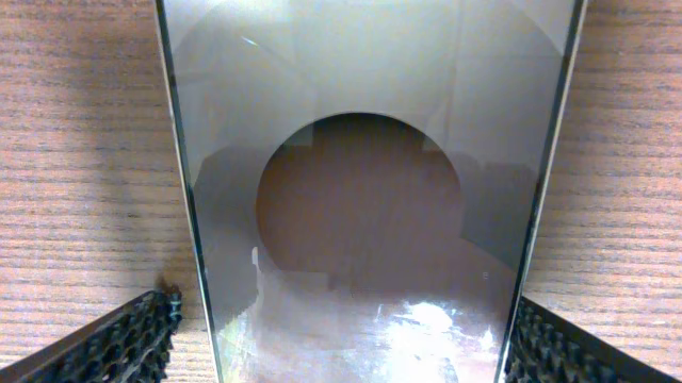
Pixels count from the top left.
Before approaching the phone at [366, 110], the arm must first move 0.2 inches right and 2.2 inches up.
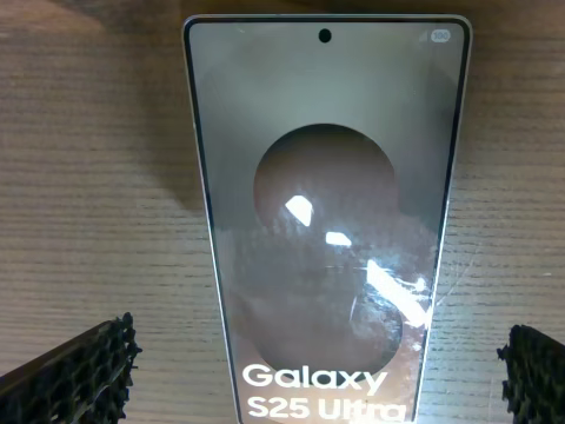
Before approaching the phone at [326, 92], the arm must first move 0.0 inches right and 2.2 inches up.
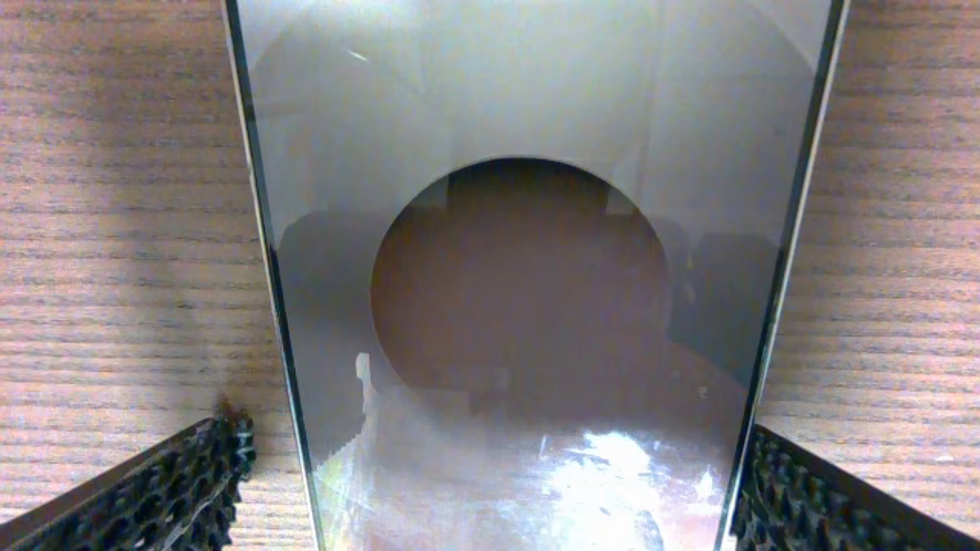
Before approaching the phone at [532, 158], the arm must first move 0.2 inches right and 2.2 inches up.
